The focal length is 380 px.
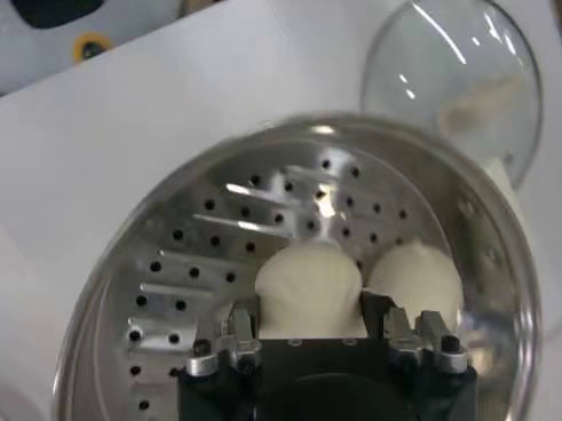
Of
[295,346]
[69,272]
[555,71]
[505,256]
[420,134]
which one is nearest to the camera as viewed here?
[295,346]

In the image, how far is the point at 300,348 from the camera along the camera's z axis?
160 mm

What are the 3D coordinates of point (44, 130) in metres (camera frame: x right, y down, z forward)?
(-0.218, -0.073, 0.354)

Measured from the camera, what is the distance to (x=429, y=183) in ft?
0.933

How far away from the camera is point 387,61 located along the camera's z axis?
454mm

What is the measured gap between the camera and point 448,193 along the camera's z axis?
278 mm

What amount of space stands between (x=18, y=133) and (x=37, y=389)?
0.241m

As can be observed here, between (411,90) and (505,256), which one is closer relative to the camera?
(505,256)

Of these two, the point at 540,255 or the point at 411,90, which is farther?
the point at 540,255

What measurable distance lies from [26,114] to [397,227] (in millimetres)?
343

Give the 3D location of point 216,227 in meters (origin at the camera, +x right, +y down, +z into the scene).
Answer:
(-0.043, 0.011, 0.255)

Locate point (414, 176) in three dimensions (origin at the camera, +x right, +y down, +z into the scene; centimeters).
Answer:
(10.4, -2.6, 28.9)

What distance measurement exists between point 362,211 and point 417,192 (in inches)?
2.03

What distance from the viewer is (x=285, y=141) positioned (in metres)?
0.264

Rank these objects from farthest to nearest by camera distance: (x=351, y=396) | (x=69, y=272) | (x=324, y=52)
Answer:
(x=324, y=52), (x=69, y=272), (x=351, y=396)

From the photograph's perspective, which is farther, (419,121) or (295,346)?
(419,121)

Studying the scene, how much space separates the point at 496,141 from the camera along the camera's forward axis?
509 millimetres

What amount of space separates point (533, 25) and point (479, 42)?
0.106 meters

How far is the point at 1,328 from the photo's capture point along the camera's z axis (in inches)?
13.87

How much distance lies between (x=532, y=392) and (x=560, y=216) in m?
0.398

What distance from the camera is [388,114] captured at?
1.494 ft

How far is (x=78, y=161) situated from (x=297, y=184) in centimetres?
22.6

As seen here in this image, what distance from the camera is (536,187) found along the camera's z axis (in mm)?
540
